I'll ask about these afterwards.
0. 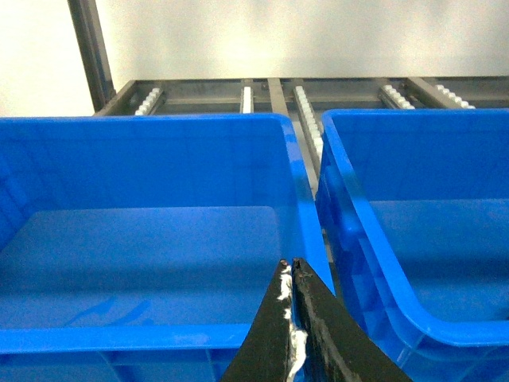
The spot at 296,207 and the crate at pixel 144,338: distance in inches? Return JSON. {"estimate_in": 6.7}
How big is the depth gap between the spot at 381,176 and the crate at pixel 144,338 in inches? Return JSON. {"estimate_in": 12.4}
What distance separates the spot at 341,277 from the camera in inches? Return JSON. {"estimate_in": 14.7}
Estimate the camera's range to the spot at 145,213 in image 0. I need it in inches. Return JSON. {"estimate_in": 20.3}
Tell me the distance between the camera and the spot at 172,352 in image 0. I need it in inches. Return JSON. {"estimate_in": 7.6}
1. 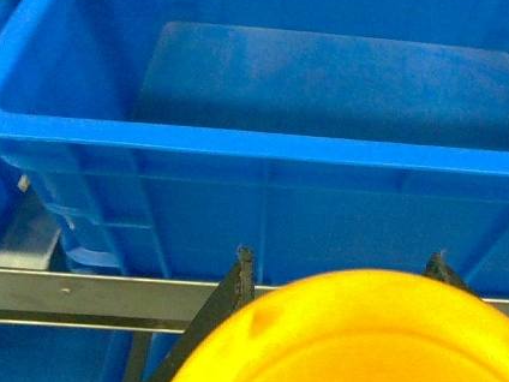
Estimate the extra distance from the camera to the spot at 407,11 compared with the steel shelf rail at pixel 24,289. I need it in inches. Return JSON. {"estimate_in": 6.0}
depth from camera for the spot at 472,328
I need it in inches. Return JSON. {"estimate_in": 3.0}
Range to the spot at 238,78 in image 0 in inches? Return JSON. {"estimate_in": 40.9}
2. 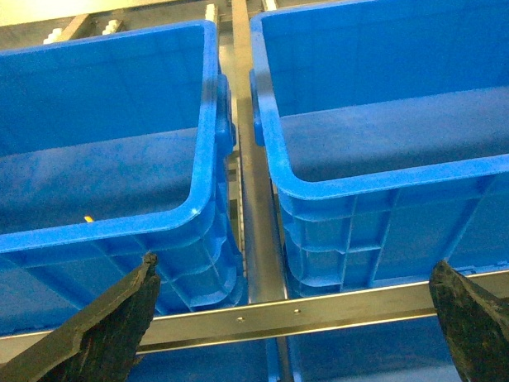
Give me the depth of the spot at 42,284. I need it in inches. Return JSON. {"estimate_in": 10.4}
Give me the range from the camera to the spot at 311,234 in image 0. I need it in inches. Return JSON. {"estimate_in": 10.2}
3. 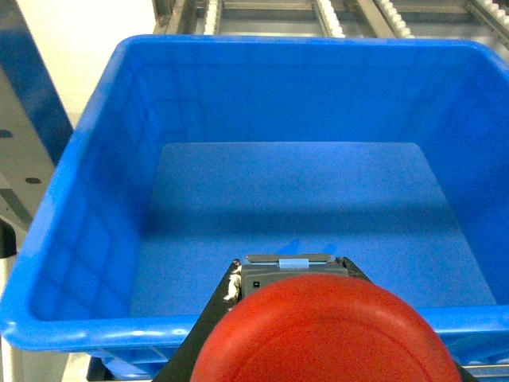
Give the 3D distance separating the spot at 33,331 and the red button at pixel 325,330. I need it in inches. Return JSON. {"estimate_in": 6.9}
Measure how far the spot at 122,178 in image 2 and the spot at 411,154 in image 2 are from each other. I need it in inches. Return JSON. {"estimate_in": 16.3}
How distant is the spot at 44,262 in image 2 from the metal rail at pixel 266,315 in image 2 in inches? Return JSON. {"estimate_in": 7.8}
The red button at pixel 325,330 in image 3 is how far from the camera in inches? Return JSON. {"estimate_in": 2.5}
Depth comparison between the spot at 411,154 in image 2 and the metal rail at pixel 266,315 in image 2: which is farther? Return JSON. {"estimate": "spot at 411,154 in image 2"}
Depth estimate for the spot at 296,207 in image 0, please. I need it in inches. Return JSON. {"estimate_in": 11.9}
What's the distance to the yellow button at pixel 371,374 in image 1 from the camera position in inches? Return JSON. {"estimate_in": 2.7}
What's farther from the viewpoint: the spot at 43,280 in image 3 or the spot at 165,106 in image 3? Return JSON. {"estimate": "spot at 165,106 in image 3"}
